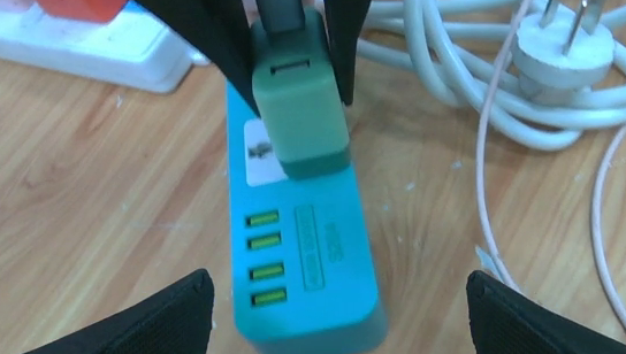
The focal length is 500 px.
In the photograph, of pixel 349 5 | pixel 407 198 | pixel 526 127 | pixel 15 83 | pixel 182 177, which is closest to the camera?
pixel 349 5

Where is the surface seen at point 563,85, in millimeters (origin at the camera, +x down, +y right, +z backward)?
(-31, 86, -168)

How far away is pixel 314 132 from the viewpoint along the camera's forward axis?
168mm

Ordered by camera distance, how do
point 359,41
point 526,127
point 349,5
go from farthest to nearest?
point 359,41 → point 526,127 → point 349,5

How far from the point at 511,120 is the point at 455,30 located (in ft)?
0.217

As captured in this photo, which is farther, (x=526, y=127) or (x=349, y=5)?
(x=526, y=127)

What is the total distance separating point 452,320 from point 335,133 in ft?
0.258

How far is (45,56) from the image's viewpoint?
0.328m

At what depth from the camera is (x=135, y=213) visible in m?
0.254

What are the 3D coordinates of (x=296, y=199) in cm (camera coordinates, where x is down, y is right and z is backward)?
(0.8, -0.6, -18.2)

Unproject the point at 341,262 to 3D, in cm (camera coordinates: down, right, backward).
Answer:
(2.9, 1.0, -16.5)

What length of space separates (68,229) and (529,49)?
0.765ft

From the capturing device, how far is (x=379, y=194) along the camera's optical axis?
0.213 meters

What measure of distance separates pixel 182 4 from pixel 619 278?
16.1 centimetres

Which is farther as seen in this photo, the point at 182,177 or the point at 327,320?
the point at 182,177

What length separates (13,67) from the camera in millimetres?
370

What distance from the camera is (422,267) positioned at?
0.188 metres

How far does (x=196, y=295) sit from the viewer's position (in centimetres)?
12.8

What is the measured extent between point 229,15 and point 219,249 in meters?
0.114

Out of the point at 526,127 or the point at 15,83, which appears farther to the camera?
the point at 15,83

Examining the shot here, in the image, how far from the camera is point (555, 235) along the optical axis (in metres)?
0.178

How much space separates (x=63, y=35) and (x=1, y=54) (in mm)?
90

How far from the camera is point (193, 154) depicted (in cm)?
26.3
